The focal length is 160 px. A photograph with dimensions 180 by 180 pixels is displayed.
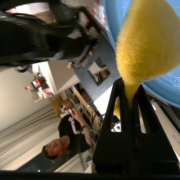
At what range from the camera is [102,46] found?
37.9cm

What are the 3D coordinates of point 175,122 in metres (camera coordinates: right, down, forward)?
(0.189, 0.072, 0.334)

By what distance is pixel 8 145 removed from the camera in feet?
12.17

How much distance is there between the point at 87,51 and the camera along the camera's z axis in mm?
404

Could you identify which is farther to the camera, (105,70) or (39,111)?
(39,111)

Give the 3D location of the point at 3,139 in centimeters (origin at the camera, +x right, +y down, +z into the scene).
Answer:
(-186.4, 108.4, 377.9)

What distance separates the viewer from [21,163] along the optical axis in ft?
11.55

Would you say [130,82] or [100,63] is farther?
[100,63]

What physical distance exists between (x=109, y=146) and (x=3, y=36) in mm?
280

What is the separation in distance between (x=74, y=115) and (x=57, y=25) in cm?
165.2

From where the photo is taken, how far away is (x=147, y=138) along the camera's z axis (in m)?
0.08

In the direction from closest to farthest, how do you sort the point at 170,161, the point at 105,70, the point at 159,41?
the point at 170,161 → the point at 159,41 → the point at 105,70

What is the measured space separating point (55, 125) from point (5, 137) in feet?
3.58

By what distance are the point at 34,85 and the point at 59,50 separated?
135.3 centimetres

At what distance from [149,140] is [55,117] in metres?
3.94

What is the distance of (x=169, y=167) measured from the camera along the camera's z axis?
0.06 metres

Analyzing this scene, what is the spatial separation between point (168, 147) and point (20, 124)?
4.21 m

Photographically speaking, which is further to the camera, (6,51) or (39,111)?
(39,111)

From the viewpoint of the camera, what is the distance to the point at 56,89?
63.41 inches

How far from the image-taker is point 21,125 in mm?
3889

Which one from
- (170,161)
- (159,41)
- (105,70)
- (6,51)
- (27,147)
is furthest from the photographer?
(27,147)

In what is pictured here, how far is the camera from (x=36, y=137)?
3724 millimetres

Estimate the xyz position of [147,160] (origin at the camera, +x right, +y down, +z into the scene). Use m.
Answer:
(0.025, 0.030, 0.067)
